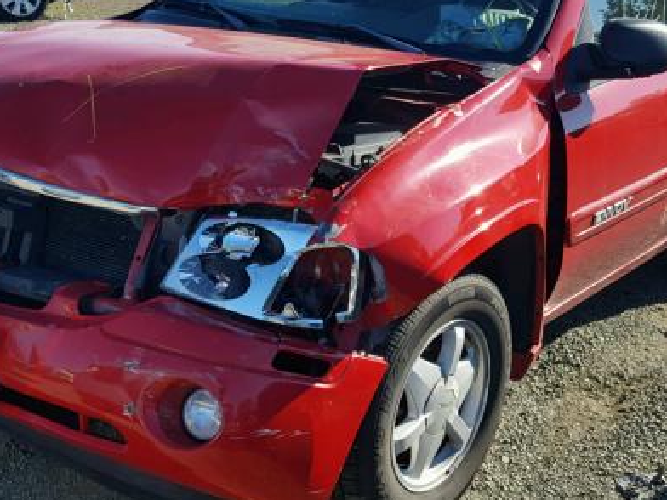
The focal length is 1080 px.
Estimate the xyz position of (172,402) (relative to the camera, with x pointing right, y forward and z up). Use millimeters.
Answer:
(-386, 2603, -365)

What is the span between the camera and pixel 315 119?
9.13 feet

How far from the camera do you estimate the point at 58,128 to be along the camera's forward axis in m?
2.85

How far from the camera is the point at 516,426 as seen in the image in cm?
393

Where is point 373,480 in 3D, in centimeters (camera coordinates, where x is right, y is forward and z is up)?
(11, 288, -61)

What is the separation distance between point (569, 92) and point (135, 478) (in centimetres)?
185

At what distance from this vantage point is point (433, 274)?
281 cm

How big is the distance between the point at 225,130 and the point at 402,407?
921 mm

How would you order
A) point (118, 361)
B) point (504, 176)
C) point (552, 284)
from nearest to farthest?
point (118, 361) < point (504, 176) < point (552, 284)

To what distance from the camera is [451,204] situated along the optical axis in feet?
9.52

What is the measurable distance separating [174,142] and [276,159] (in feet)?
0.90

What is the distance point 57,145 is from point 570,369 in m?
2.44

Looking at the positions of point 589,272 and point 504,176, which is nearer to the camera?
point 504,176

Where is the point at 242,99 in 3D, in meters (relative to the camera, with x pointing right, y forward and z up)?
(-0.24, 2.85, 0.40)

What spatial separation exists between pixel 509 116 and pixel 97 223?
49.4 inches

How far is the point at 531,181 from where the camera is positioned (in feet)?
10.7

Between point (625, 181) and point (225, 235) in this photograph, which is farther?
point (625, 181)

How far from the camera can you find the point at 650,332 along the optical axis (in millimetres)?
4826

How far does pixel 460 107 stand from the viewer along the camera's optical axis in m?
3.10

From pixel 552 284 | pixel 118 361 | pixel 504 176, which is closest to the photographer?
pixel 118 361

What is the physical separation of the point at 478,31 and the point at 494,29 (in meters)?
0.05

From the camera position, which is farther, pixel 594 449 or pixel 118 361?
pixel 594 449

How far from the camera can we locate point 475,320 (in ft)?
10.4
